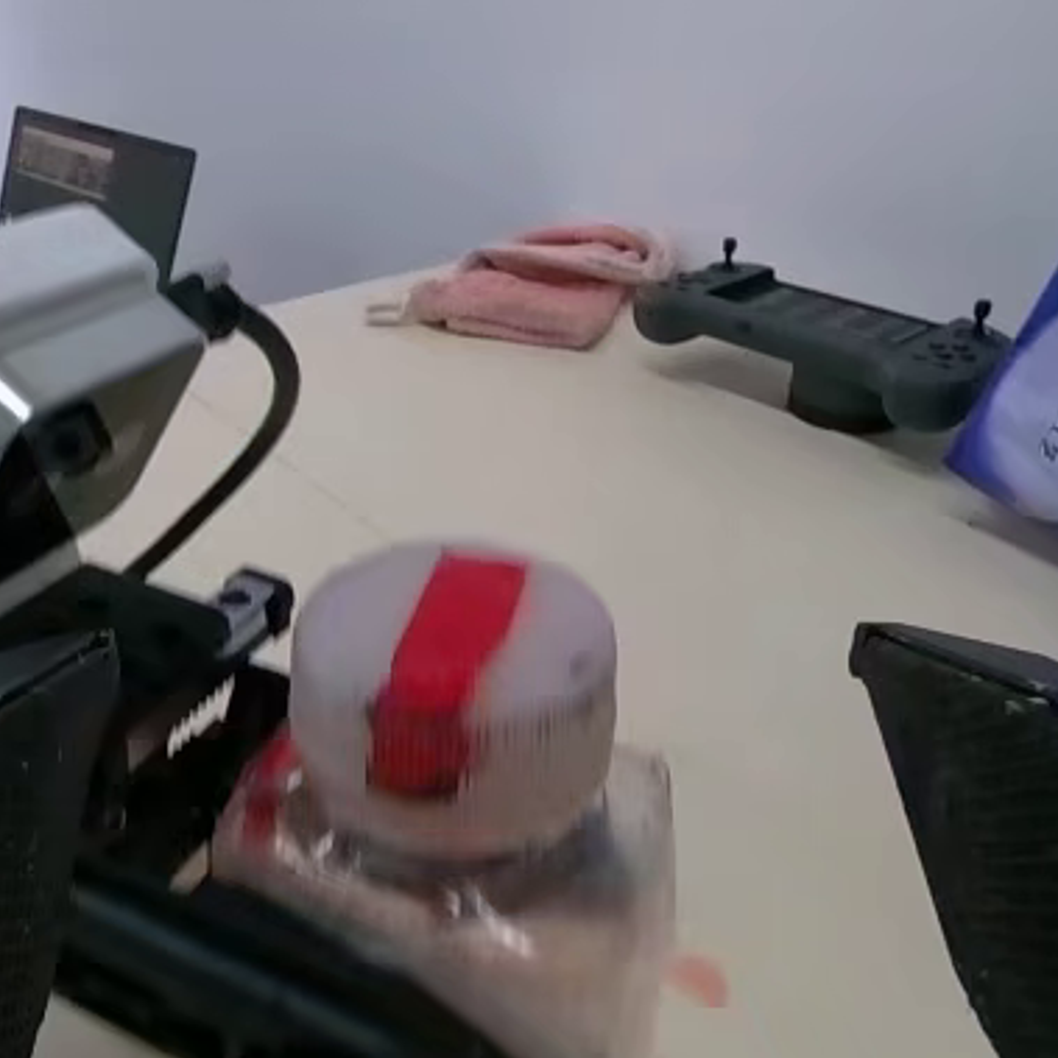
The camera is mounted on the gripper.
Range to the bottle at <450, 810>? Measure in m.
0.11 m.
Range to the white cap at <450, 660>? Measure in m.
0.11 m.
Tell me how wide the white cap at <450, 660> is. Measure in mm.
34 mm.
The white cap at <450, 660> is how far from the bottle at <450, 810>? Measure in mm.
15 mm.
